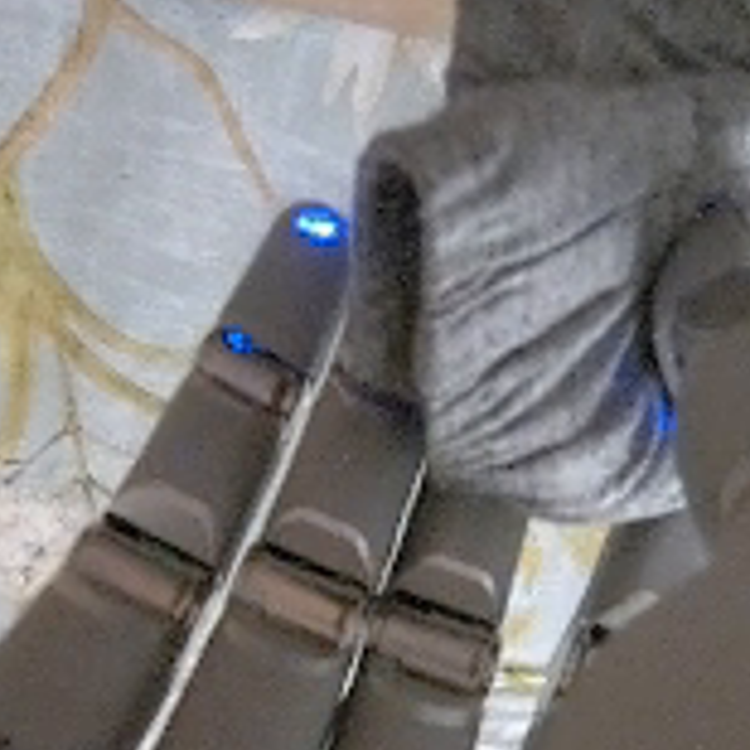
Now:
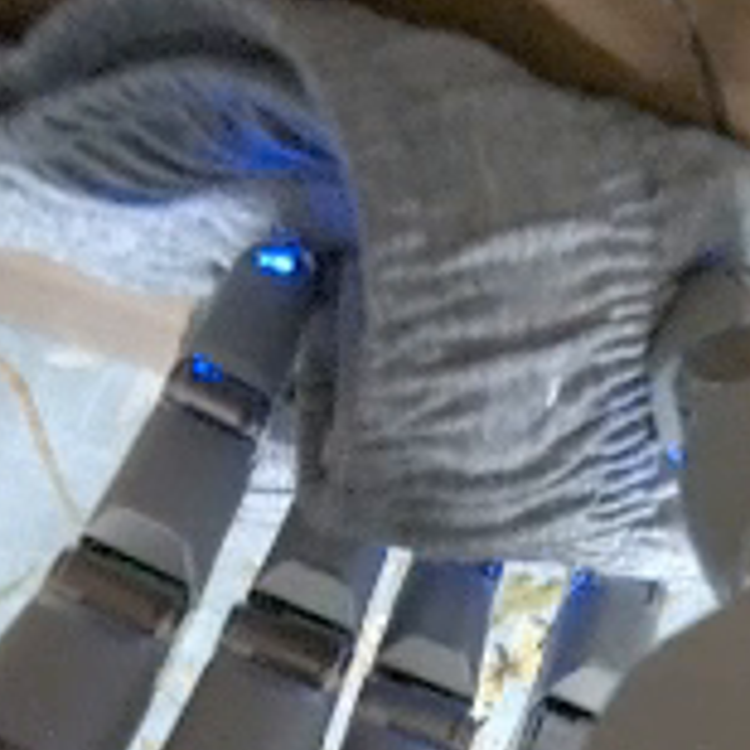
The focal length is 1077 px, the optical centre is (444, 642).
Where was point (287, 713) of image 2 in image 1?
moved
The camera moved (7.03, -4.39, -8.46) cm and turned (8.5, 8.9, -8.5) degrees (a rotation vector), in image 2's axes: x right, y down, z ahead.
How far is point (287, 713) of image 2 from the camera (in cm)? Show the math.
In image 1: it moved, so can't triangulate
Estimated depth ≈ 11.2 cm
